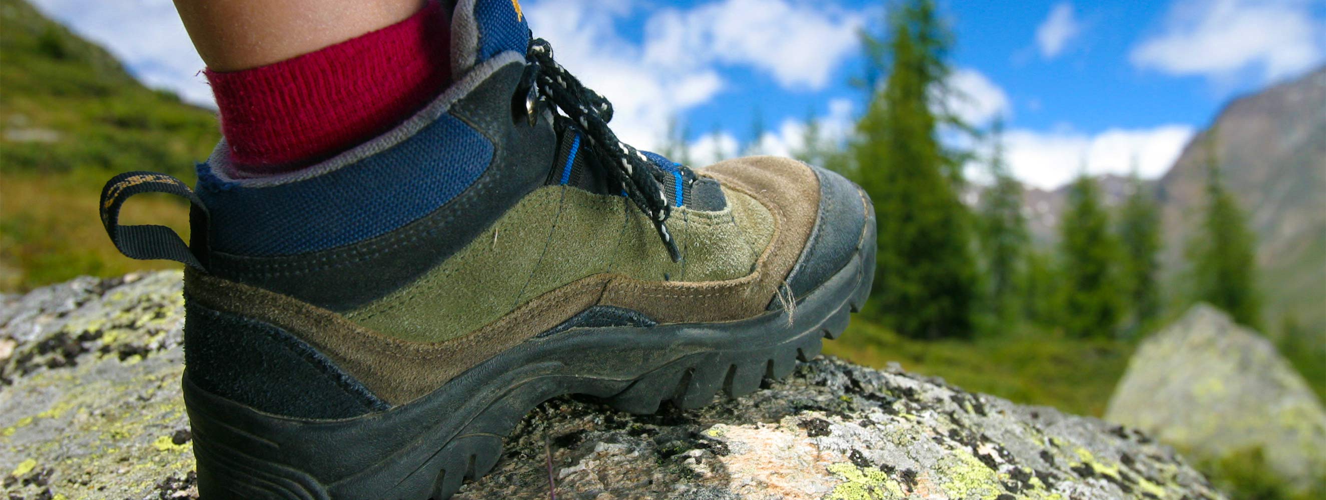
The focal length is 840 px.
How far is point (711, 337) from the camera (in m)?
0.391
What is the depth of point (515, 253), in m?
0.332
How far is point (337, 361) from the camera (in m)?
0.307
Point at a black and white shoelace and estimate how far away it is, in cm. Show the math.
Location: (600, 134)
Edge pixels: (528, 52), (679, 259)
Size in pixels = sqrt((679 - 528)**2 + (259 - 52)**2) = 256 px
Real size ~ 10.5 cm
Depth = focal length * real size / size in pixels = 840 * 10.5 / 256 = 34.5 cm
